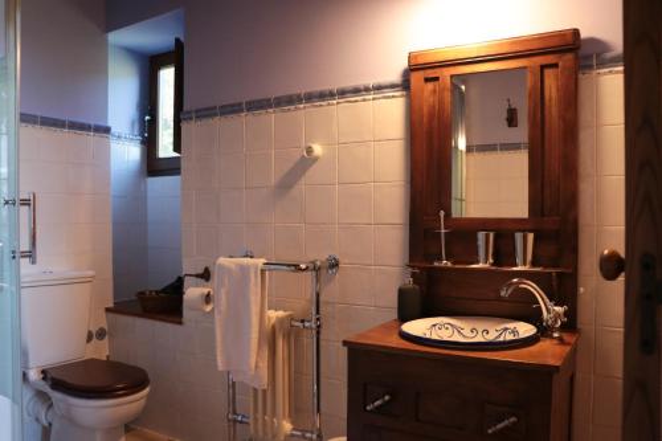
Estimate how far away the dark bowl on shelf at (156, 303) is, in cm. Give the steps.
Endpoints: (136, 299), (182, 302)
True size ≈ 22.0 cm
Apparent size = sqrt((182 - 136)^2 + (302 - 299)^2) = 46 px
Focal length ≈ 560 px
Distance from the camera = focal length * true size / apparent size = 560 * 22.0 / 46 = 267.8 cm
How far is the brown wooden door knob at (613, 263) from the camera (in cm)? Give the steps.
Endpoints: (611, 248), (611, 281)
True size ≈ 5.6 cm
Apparent size = 281 - 248 = 33 px
Distance from the camera = focal length * true size / apparent size = 560 * 5.6 / 33 = 95.0 cm
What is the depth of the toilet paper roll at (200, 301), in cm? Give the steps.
Endpoints: (184, 299), (211, 299)
True size ≈ 11.1 cm
Apparent size = 211 - 184 = 27 px
Distance from the camera = focal length * true size / apparent size = 560 * 11.1 / 27 = 230.2 cm
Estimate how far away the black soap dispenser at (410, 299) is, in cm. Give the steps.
Endpoints: (409, 270), (409, 320)
True size ≈ 16.3 cm
Apparent size = 320 - 270 = 50 px
Distance from the camera = focal length * true size / apparent size = 560 * 16.3 / 50 = 182.6 cm
